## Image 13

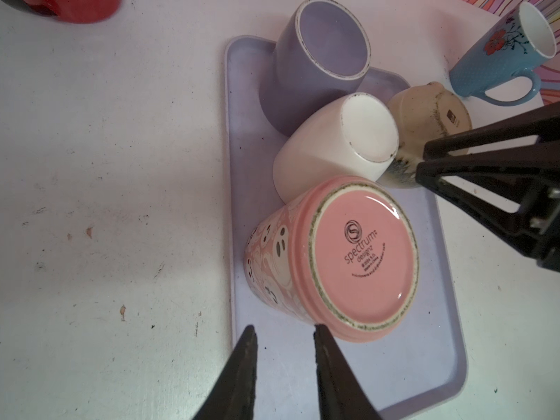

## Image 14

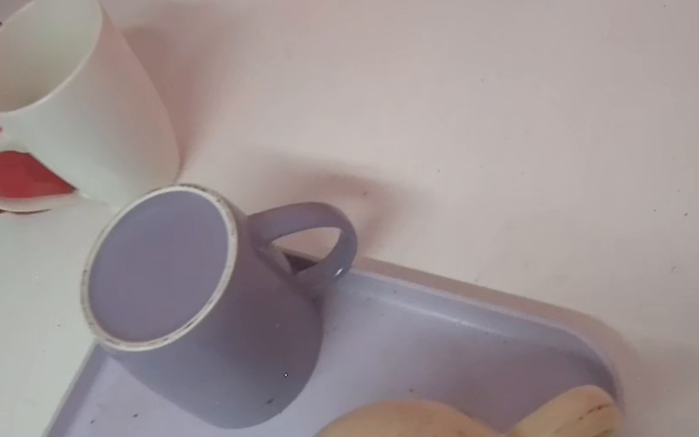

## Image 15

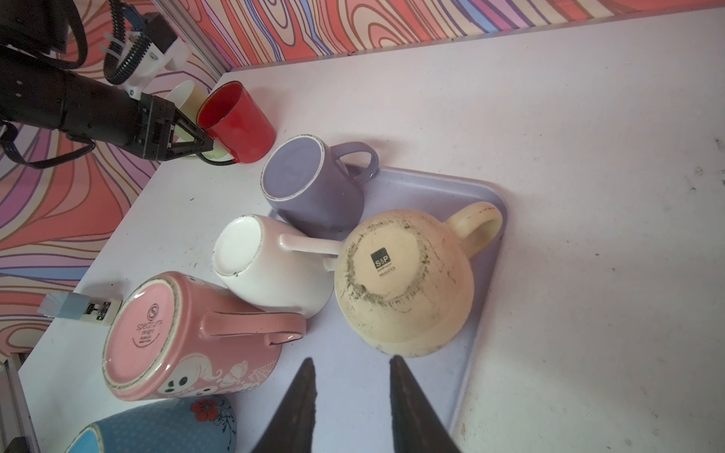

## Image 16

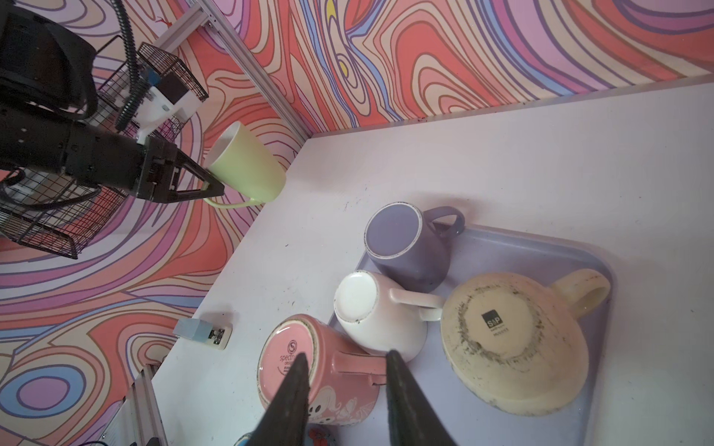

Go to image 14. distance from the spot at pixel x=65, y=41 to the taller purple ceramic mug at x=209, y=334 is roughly 22.1 centimetres
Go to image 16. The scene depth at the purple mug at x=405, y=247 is 26.8 centimetres.
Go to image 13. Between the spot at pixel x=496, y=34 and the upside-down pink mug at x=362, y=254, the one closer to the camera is the upside-down pink mug at x=362, y=254.
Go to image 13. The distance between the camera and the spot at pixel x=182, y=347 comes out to 19.3 centimetres.
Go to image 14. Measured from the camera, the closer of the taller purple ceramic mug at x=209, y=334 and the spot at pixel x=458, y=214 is the taller purple ceramic mug at x=209, y=334.
